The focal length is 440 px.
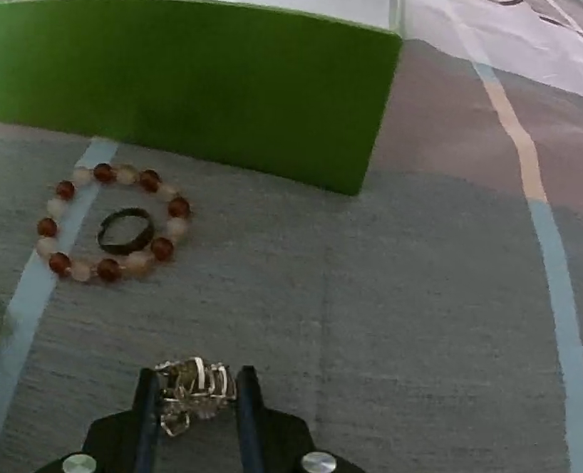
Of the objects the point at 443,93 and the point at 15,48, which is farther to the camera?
the point at 443,93

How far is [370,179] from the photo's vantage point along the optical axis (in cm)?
18.4

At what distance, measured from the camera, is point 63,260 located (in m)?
0.14

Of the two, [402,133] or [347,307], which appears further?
[402,133]

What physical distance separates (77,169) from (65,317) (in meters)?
0.07

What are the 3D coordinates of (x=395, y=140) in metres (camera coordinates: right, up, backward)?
(0.051, 0.045, -0.202)

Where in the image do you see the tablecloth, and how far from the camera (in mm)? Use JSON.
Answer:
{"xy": [528, 271], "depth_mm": 168}

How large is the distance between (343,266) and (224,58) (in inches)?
3.25

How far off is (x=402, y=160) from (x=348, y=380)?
0.345 ft

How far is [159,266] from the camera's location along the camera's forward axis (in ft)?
0.49

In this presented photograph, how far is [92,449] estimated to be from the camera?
0.07m

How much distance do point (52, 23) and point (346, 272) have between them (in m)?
0.14

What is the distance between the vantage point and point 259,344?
0.14 m

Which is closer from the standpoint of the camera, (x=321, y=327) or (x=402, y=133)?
(x=321, y=327)

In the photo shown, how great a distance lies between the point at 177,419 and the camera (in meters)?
0.12

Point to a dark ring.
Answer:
[125,233]

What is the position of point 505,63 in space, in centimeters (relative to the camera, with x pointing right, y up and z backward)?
(16.1, 12.5, -27.5)

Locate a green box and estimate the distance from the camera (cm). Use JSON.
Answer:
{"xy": [136, 85], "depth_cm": 15.3}

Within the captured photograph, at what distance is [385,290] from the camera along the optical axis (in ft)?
0.51

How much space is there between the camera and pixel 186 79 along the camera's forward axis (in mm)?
146
